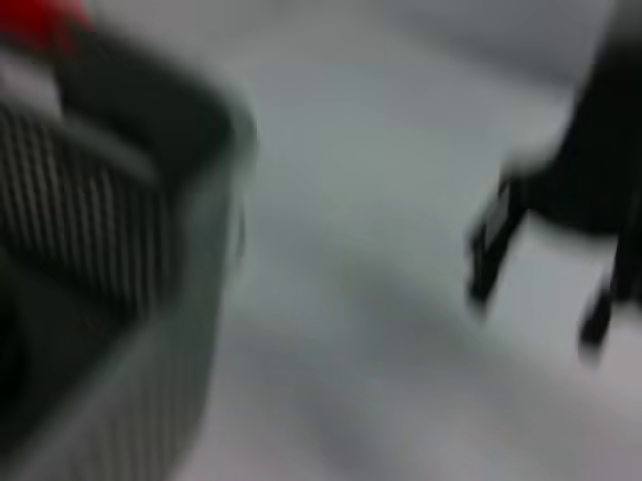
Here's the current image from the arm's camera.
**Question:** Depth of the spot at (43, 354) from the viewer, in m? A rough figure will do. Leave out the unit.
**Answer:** 0.37

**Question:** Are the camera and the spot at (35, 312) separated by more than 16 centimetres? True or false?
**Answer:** True

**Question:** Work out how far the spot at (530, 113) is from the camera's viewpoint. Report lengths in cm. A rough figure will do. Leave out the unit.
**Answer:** 62

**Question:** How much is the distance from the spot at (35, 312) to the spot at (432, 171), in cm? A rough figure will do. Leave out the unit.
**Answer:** 34

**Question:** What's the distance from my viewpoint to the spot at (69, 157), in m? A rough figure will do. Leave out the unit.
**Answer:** 0.34

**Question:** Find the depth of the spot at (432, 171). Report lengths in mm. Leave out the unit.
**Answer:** 542

